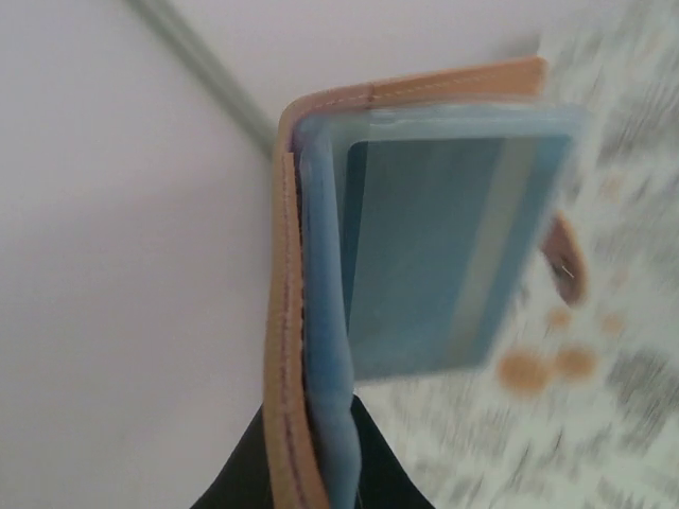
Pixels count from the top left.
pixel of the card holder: (416, 244)
